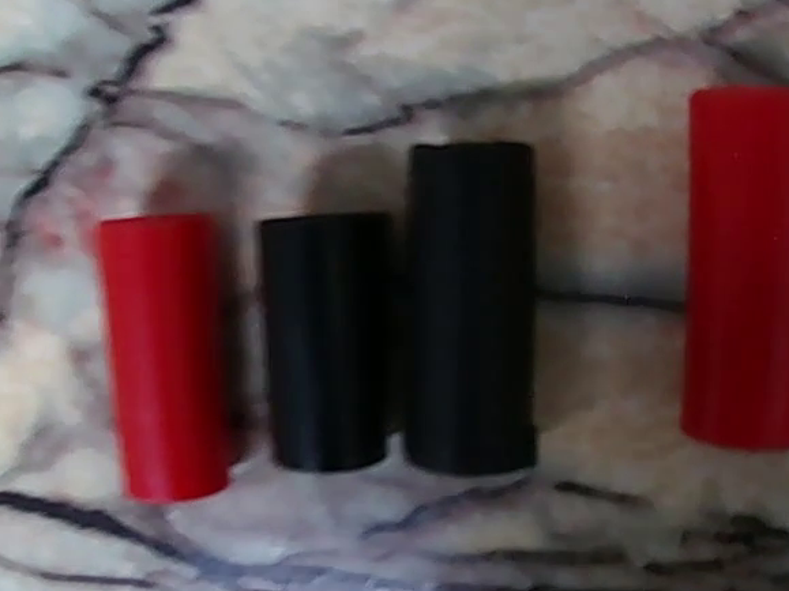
Suppose the red cap at [758, 140] moved straight down the image without any sideways drift. Would it end up in the right half of the frame?
yes
If the red cap at [758, 140] swapped spots with whatever lies at the centre of the frame, would the centre item head left or right?
right
